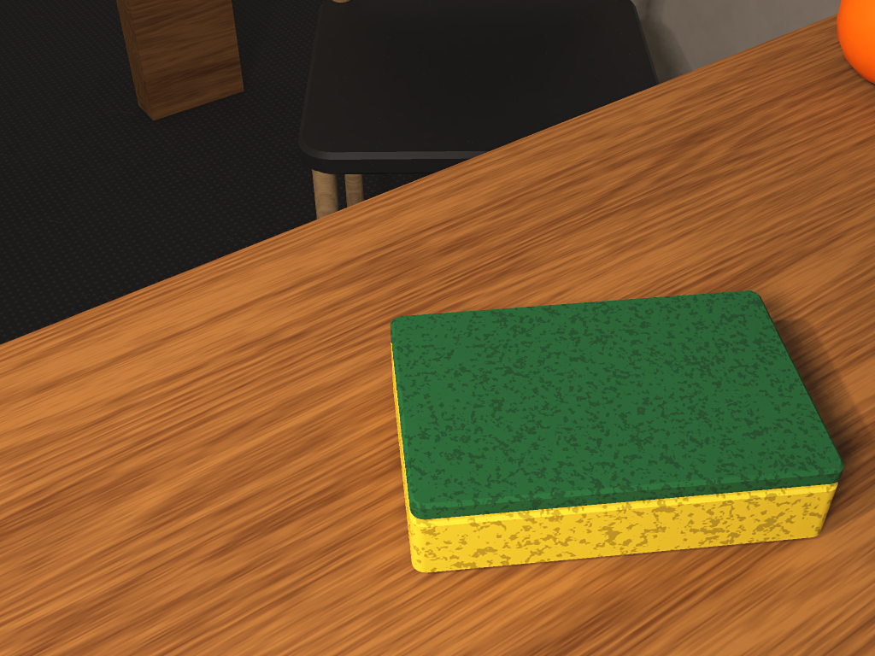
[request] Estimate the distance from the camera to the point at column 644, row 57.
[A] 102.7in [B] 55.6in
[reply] [B]
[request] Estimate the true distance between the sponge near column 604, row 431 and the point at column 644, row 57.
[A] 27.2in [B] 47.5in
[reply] [B]
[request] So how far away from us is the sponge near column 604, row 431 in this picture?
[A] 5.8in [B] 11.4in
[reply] [B]
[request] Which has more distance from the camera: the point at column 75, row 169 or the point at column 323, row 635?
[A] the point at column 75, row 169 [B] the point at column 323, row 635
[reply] [A]
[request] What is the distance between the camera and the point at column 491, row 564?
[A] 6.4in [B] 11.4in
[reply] [B]
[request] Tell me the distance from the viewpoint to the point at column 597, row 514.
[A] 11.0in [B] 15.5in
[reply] [A]
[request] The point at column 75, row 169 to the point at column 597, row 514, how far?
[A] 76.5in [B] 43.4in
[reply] [A]
